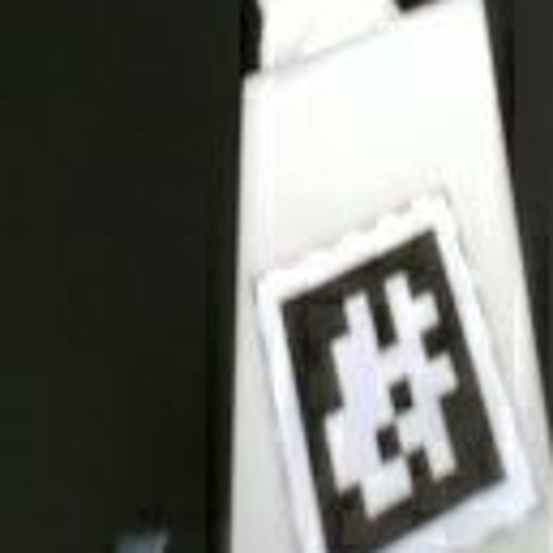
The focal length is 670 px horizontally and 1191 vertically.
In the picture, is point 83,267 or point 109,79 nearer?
point 83,267

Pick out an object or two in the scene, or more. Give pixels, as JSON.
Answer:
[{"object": "white stool leg", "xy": [379, 272]}]

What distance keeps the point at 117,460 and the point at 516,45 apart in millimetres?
121

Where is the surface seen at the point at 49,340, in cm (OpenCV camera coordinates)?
(-5.5, 0.9, 17.2)

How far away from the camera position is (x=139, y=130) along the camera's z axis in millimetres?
190

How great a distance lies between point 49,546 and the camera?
15.5 centimetres

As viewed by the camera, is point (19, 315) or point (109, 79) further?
point (109, 79)

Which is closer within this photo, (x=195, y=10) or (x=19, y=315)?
(x=19, y=315)

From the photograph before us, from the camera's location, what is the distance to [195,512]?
0.499ft

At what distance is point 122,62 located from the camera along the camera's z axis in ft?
0.65

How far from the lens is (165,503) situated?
0.15m

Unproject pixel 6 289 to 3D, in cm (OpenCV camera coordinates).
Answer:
(-6.7, 0.2, 17.9)

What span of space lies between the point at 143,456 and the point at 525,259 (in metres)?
0.09

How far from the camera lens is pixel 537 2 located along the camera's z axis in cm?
18.7

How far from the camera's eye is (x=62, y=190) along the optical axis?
0.613 ft

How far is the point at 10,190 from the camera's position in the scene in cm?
18.9

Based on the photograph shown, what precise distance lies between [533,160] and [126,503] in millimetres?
110

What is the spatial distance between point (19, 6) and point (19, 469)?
8.9cm
